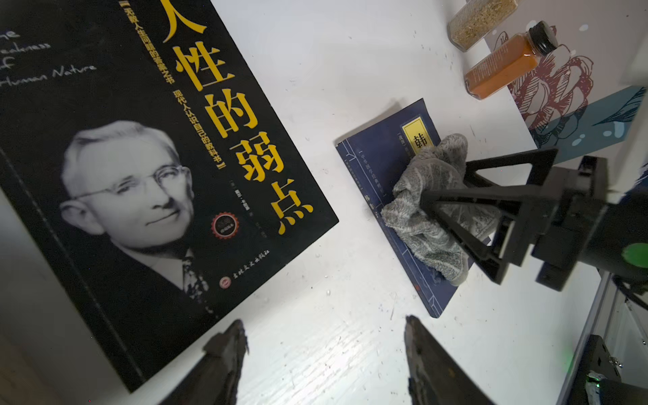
depth of the spot at (154, 76)
Answer in inches. Use a full sentence.
Measured from the camera, the spot at (154, 76) is 5.6 in away.

Which is closest to the camera between the spot at (574, 365) and the spot at (304, 268)? Use a full sentence.
Between the spot at (574, 365) and the spot at (304, 268), the lens is nearest to the spot at (304, 268).

What's the z-distance of the spot at (422, 27) from the camera? Answer in inches. Use a full sentence.
The camera is separated from the spot at (422, 27) by 14.7 in.

